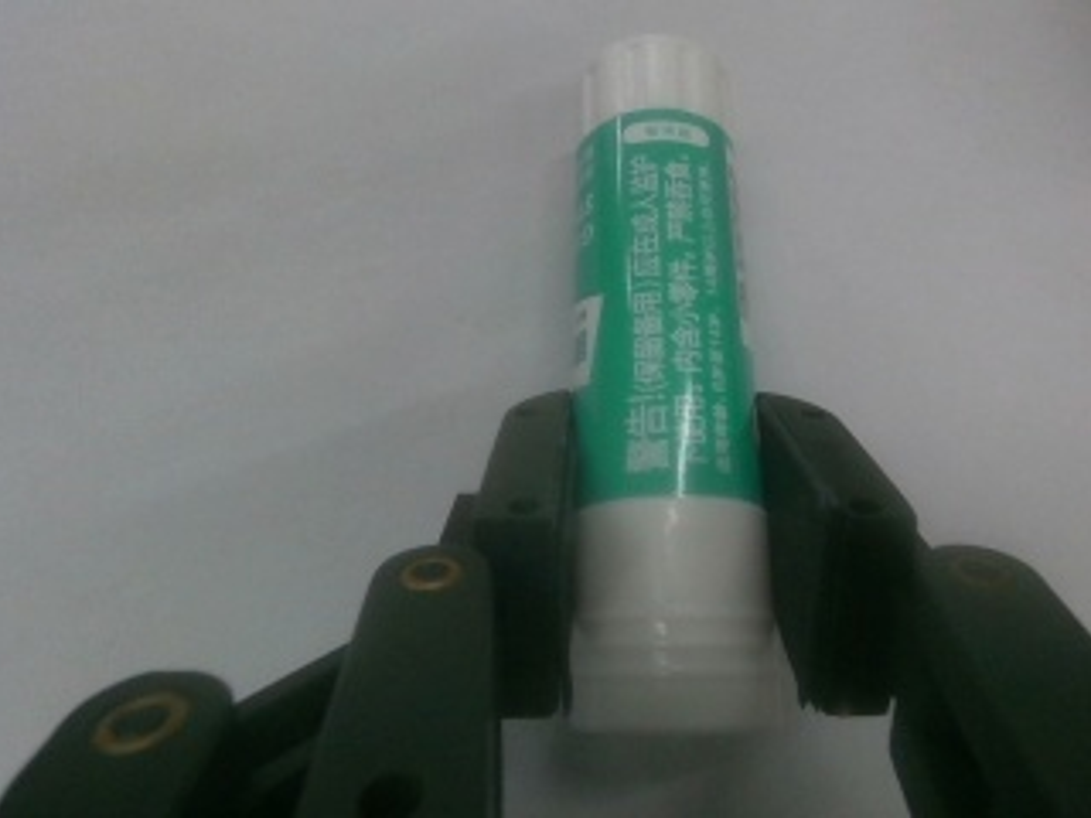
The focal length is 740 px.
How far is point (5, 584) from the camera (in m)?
0.102
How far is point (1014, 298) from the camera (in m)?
0.130
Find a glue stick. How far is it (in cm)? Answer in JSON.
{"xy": [676, 656], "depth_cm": 7.5}
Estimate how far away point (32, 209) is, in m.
0.120
